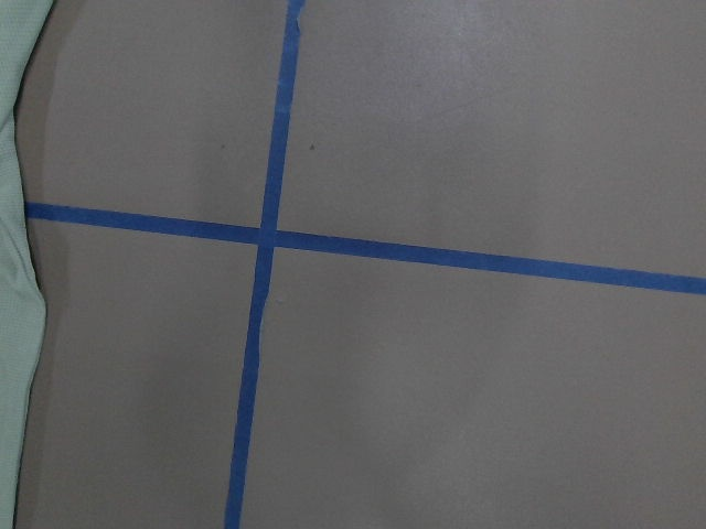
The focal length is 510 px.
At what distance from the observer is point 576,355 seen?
1.006ft

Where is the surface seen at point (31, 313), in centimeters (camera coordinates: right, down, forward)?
(-19.4, 3.1, 30.6)

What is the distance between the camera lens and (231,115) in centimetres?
30.9

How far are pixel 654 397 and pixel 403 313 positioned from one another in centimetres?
15.9

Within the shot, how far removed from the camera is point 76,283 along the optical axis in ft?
1.022

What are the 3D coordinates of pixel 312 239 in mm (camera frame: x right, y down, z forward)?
(-25, -14, 309)

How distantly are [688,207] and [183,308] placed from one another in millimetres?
310

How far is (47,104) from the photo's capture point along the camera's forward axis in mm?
311

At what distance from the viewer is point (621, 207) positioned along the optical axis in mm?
306

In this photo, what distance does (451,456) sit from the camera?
0.308 meters

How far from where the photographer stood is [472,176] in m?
0.307

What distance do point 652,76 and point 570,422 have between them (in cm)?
21.4

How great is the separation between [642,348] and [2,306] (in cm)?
38.5

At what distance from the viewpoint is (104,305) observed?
0.311m

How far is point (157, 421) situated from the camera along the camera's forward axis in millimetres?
310

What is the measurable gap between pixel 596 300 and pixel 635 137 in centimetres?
10.1

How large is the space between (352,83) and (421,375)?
182 mm

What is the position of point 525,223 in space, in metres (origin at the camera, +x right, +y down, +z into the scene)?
(0.103, -0.024, 0.307)
